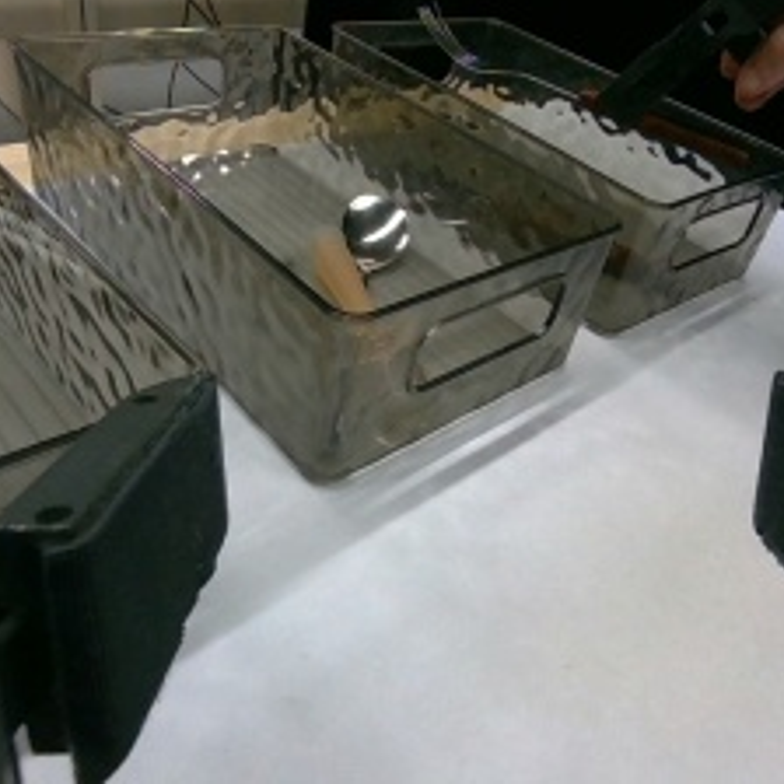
Question: I need the width of the spoon. Answer in a sentence.
Answer: The real-world width of the spoon is close to 2.8 centimeters.

